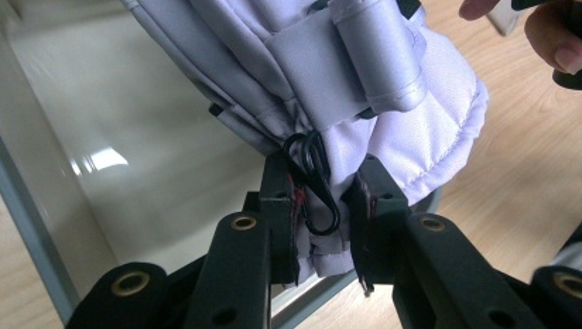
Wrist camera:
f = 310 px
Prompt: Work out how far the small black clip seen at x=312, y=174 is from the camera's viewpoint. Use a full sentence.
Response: The distance from the camera to the small black clip seen at x=312, y=174 comes out to 9.0 centimeters.

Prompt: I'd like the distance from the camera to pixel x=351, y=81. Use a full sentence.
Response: Seen from the camera, pixel x=351, y=81 lies at a depth of 8.2 centimeters.

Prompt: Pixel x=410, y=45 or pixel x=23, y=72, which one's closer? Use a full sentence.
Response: Between pixel x=23, y=72 and pixel x=410, y=45, the one more in the foreground is pixel x=410, y=45.

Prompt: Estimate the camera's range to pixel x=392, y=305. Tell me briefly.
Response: From the lens, pixel x=392, y=305 is about 23.6 centimeters away.

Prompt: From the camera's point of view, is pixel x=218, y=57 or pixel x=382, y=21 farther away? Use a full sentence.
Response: In this photo, of pixel x=382, y=21 and pixel x=218, y=57, the more distant one is pixel x=218, y=57.

